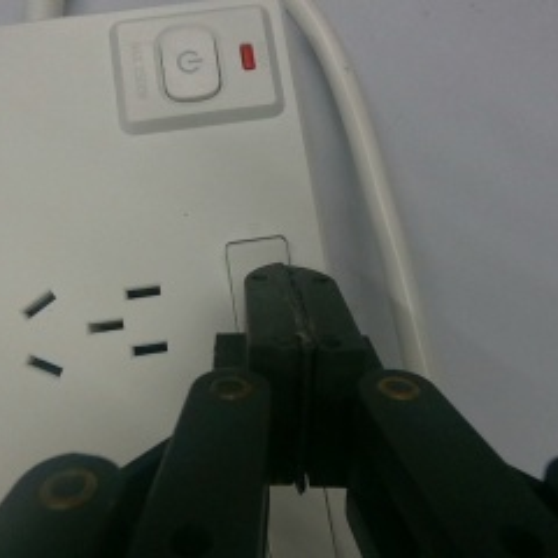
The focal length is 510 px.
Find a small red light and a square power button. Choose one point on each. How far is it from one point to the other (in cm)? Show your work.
Small red light: pixel (247, 52), depth ~ 11.8 cm
Square power button: pixel (196, 59), depth ~ 11.7 cm
Difference in the image plane ~ 1.2 cm
Depth difference = 11.8 - 11.7 = 0.1 cm
Straight-line distance = sqrt(difference in the image plane**2 + depth difference**2) = sqrt(1.2**2 + 0.1**2) = 1.2 cm
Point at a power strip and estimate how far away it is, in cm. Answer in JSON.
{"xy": [126, 175], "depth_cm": 11.5}
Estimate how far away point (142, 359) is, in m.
0.11
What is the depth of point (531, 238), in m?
0.14
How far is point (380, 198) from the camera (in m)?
0.13
